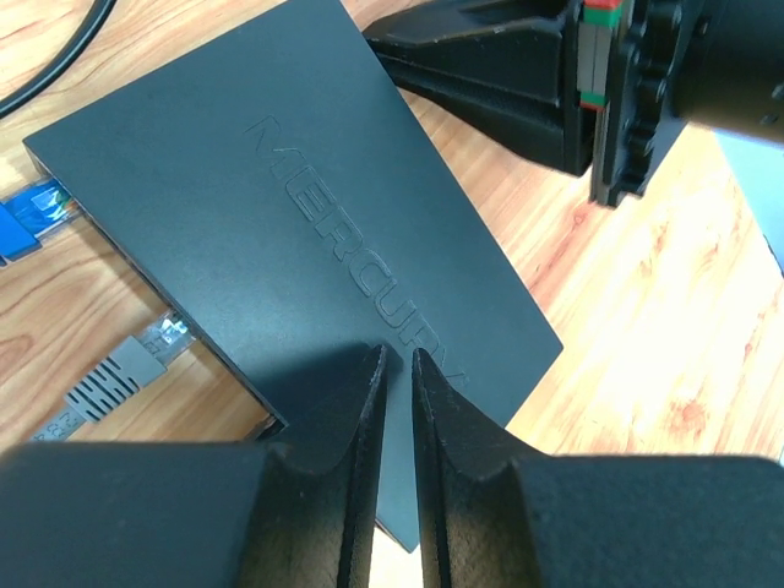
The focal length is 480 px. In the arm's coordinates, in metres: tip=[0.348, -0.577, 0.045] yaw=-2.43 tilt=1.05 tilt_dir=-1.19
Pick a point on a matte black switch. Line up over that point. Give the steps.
Matte black switch: at (305, 245)
Spot straight below the gripper: (389, 362)
Offset right in the picture: about -0.030 m
Offset up in the picture: about 0.035 m
Picture right, in the arm's axes = (cos(yaw), sin(yaw)) = (cos(-2.43), sin(-2.43)) = (-0.757, -0.653)
Picture up, in the arm's axes = (-sin(yaw), cos(yaw)) = (0.653, -0.757)
Move = offset right * picture right + offset up * picture up = -0.030 * (-0.757, -0.653) + 0.035 * (0.653, -0.757) = (0.046, -0.007) m
Goal = tip + move = (0.348, -0.577) + (0.046, -0.007) = (0.394, -0.584) m
Length of the move = sqrt(0.046^2 + (-0.007)^2) = 0.047 m
Already lined up (within 0.02 m)? 0.047 >= 0.02, so no
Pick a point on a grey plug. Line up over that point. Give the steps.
Grey plug: at (115, 374)
Spot straight below the gripper: (389, 362)
Offset right in the picture: about -0.076 m
Offset up in the picture: about -0.003 m
Picture right, in the arm's axes = (cos(yaw), sin(yaw)) = (cos(-2.43), sin(-2.43)) = (-0.757, -0.653)
Picture up, in the arm's axes = (-sin(yaw), cos(yaw)) = (0.653, -0.757)
Move = offset right * picture right + offset up * picture up = -0.076 * (-0.757, -0.653) + (-0.003) * (0.653, -0.757) = (0.056, 0.052) m
Goal = tip + move = (0.348, -0.577) + (0.056, 0.052) = (0.404, -0.525) m
Length of the move = sqrt(0.056^2 + 0.052^2) = 0.076 m
Already lined up (within 0.02 m)? 0.076 >= 0.02, so no
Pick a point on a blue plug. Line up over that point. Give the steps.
Blue plug: at (22, 223)
Spot straight below the gripper: (389, 362)
Offset right in the picture: about -0.098 m
Offset up in the picture: about 0.035 m
Picture right, in the arm's axes = (cos(yaw), sin(yaw)) = (cos(-2.43), sin(-2.43)) = (-0.757, -0.653)
Picture up, in the arm's axes = (-sin(yaw), cos(yaw)) = (0.653, -0.757)
Move = offset right * picture right + offset up * picture up = -0.098 * (-0.757, -0.653) + 0.035 * (0.653, -0.757) = (0.097, 0.037) m
Goal = tip + move = (0.348, -0.577) + (0.097, 0.037) = (0.445, -0.540) m
Length of the move = sqrt(0.097^2 + 0.037^2) = 0.104 m
Already lined up (within 0.02 m)? 0.104 >= 0.02, so no
